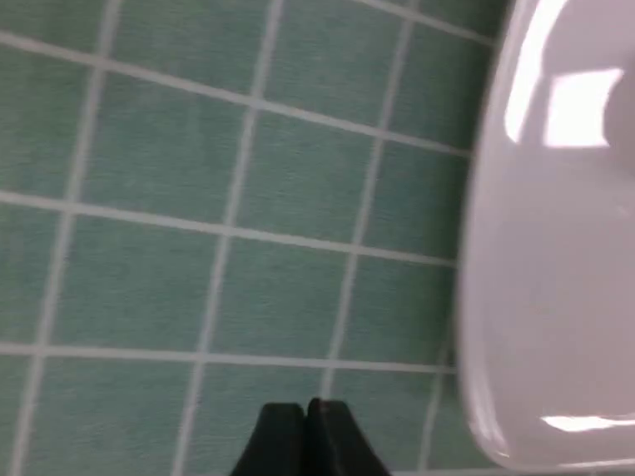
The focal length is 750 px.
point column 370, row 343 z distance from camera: 10 in
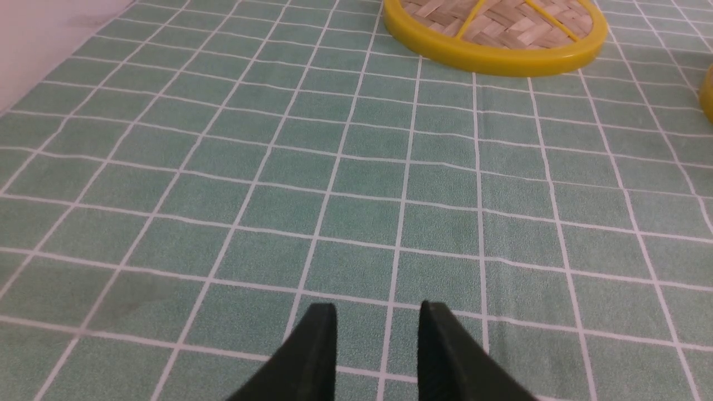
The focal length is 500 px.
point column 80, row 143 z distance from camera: 13 in
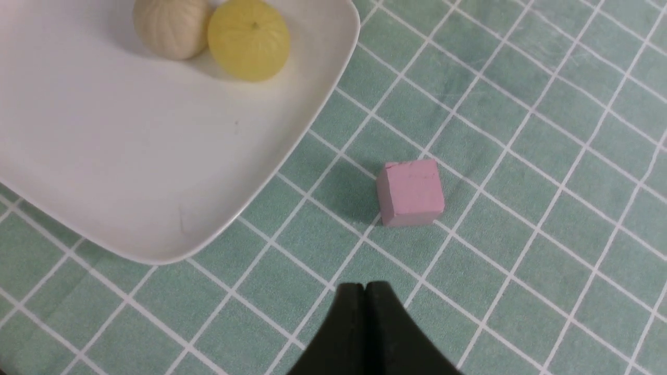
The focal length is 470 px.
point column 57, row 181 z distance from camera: 12 in
